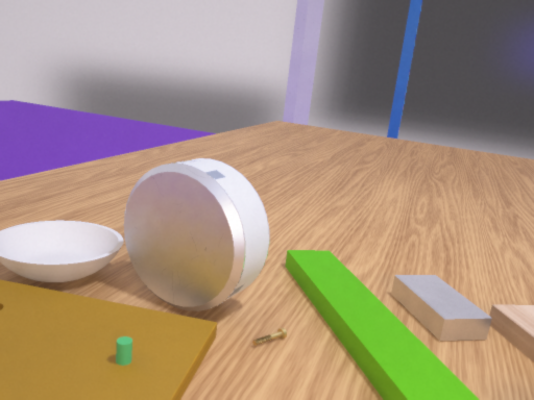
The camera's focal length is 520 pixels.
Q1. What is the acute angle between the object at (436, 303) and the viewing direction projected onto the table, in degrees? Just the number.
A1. 16

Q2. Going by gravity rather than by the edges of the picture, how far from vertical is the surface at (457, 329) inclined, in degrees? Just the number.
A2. 0

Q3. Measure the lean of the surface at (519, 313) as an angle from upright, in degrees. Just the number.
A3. 90

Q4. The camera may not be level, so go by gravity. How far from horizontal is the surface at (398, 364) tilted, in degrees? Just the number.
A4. 0

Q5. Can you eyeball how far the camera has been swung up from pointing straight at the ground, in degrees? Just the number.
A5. 75

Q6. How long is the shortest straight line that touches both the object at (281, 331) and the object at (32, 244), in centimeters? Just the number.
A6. 10.5

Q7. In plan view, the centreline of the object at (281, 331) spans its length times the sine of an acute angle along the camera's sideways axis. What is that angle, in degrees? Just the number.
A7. 48

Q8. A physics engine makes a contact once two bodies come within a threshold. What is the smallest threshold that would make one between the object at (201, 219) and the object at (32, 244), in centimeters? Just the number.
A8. 1.0

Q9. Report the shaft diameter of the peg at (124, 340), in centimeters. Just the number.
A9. 0.7

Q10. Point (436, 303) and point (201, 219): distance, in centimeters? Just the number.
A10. 15.0

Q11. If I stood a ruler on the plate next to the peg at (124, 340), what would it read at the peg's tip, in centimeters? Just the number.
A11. 1.0

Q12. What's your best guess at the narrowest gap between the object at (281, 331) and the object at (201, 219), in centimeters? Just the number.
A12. 2.7

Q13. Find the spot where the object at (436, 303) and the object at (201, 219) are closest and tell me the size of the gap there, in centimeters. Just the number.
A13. 10.0

